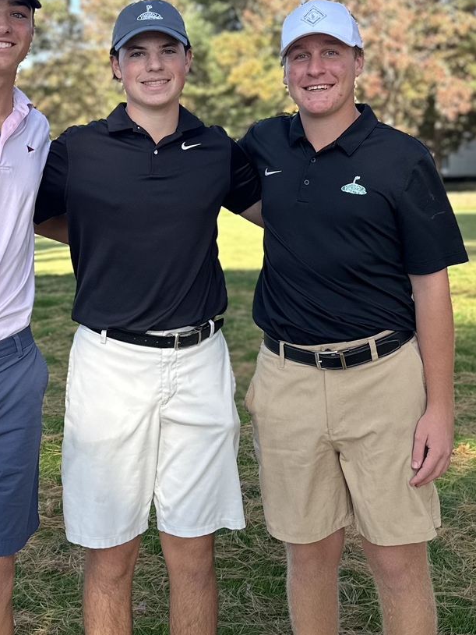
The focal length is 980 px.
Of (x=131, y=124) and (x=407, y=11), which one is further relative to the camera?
(x=407, y=11)

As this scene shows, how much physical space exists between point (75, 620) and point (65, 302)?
7001 millimetres

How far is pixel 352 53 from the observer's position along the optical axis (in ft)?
9.38

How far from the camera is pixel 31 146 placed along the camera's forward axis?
2741mm

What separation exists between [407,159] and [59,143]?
40.6 inches

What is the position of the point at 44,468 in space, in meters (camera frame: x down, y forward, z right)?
(0.88, 5.88, -1.15)

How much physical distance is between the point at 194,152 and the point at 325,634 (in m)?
1.55

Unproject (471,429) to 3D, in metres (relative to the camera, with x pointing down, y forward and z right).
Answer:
(0.67, 6.36, 1.44)

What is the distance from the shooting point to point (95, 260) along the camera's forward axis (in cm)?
282

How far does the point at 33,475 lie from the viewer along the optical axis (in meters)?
2.75

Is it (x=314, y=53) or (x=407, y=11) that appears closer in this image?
(x=314, y=53)

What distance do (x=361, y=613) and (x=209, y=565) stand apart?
1.30 metres

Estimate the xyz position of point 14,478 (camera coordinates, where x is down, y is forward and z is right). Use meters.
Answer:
(0.43, 2.70, -0.61)

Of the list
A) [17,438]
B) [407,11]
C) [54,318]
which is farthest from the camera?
[407,11]

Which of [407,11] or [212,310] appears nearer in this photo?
[212,310]

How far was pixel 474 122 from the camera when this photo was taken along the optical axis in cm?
4387

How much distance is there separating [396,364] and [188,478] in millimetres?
684

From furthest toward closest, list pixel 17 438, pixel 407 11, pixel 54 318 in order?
pixel 407 11
pixel 54 318
pixel 17 438

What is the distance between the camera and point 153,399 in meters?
2.85

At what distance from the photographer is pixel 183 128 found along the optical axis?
9.44ft

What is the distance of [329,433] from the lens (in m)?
2.97

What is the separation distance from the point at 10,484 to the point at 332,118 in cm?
138

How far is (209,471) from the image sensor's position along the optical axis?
9.62ft
